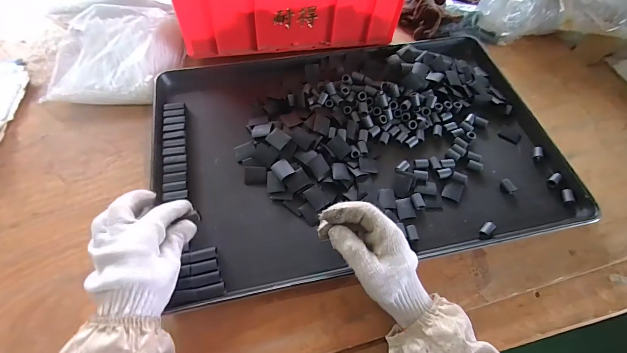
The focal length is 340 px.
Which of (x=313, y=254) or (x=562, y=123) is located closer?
(x=313, y=254)

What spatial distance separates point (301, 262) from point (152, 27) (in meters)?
0.485

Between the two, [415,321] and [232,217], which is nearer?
[415,321]

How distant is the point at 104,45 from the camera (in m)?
0.574

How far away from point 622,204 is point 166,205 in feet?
2.041

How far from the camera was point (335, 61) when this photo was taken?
2.036 feet

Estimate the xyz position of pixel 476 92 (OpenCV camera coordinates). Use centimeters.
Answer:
(28.1, -14.5, 58.2)

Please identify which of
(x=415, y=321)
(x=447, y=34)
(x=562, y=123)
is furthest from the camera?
(x=447, y=34)

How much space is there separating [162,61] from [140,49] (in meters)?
0.039

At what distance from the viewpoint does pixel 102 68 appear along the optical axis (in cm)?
56.0

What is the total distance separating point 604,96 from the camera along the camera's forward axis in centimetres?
62.7

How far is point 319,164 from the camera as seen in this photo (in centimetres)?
48.6

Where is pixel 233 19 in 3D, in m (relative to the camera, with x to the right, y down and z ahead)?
(-0.133, -0.260, 0.562)

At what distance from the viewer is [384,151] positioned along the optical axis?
52.4 centimetres

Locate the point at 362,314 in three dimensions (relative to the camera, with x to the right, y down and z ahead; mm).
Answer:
(59, 166, 407)

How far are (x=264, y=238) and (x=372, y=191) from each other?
6.54 inches

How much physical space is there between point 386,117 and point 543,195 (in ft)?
0.836

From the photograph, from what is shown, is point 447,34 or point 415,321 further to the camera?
point 447,34

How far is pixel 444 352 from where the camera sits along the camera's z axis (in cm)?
32.3

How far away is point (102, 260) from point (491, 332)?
447 mm

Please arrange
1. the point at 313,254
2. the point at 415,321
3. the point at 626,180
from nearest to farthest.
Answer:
the point at 415,321 < the point at 313,254 < the point at 626,180

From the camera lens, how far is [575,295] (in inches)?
16.90

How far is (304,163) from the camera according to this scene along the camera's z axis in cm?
48.2
